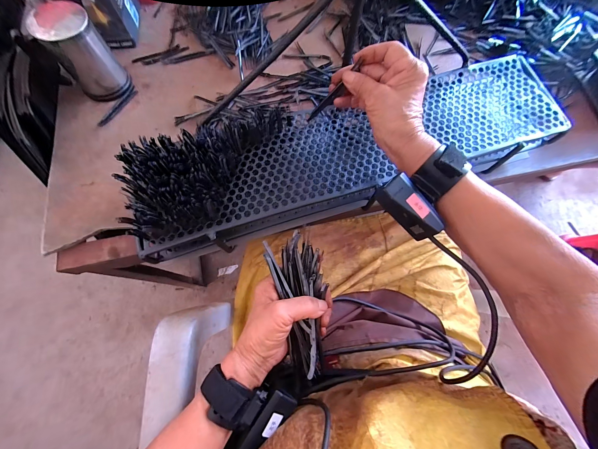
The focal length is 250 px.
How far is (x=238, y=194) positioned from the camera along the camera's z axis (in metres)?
0.315

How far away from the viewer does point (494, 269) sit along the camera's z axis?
0.237 metres

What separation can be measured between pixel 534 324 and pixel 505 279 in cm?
4.1

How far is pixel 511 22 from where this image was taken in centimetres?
53.2

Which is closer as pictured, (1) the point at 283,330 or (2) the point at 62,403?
(1) the point at 283,330

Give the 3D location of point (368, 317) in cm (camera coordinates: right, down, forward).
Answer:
(10.5, 13.9, 37.8)

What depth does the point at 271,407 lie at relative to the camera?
0.254 meters

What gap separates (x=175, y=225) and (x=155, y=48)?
1.385ft

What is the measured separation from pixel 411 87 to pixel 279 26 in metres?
0.428

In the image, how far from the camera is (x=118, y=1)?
1.458 feet

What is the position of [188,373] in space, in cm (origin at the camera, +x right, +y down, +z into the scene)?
(-12.0, 16.2, 27.3)

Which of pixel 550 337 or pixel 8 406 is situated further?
pixel 8 406

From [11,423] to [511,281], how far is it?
1276mm

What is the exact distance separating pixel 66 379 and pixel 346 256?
97.0 cm

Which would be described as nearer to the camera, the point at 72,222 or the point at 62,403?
the point at 72,222

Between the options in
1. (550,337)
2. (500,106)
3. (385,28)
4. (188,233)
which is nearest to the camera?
(550,337)

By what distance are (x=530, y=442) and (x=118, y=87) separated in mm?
694

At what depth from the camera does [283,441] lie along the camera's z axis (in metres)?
0.230

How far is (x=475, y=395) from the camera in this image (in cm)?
23.6

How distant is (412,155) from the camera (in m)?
0.255

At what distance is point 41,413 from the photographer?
761 mm

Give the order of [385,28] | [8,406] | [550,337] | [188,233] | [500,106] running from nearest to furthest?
[550,337] < [188,233] < [500,106] < [385,28] < [8,406]

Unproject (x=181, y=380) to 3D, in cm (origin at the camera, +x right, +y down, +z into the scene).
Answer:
(-12.4, 16.5, 26.5)
